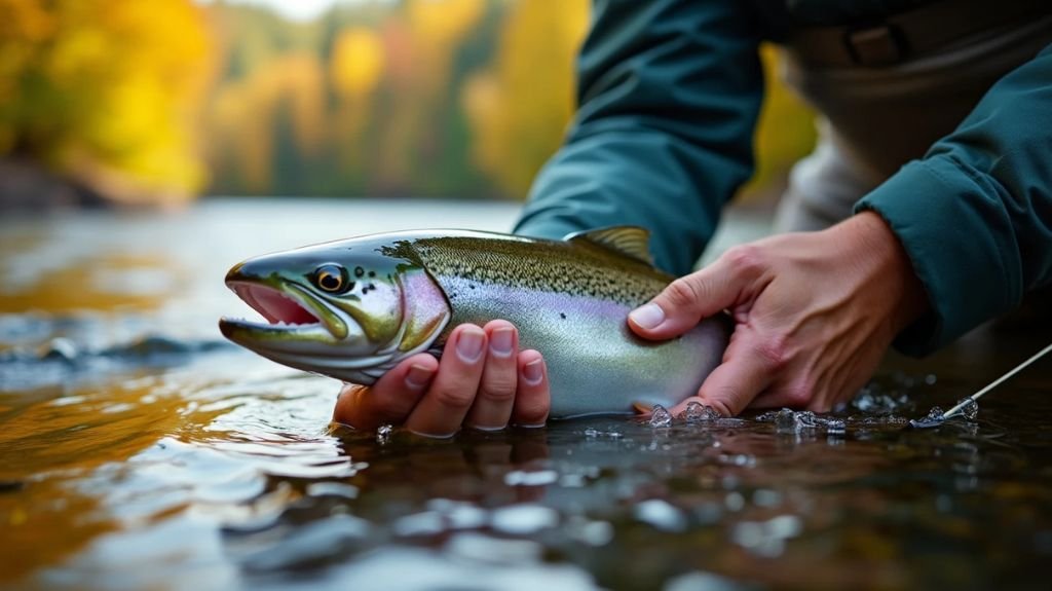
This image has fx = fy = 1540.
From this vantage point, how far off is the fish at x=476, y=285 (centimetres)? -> 80.5
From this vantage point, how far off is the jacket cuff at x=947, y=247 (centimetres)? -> 82.7
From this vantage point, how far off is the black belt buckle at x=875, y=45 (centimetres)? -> 102.9
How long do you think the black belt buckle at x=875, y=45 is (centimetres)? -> 4.3
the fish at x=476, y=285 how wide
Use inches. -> 4.0
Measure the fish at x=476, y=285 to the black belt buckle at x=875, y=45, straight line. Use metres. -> 0.378
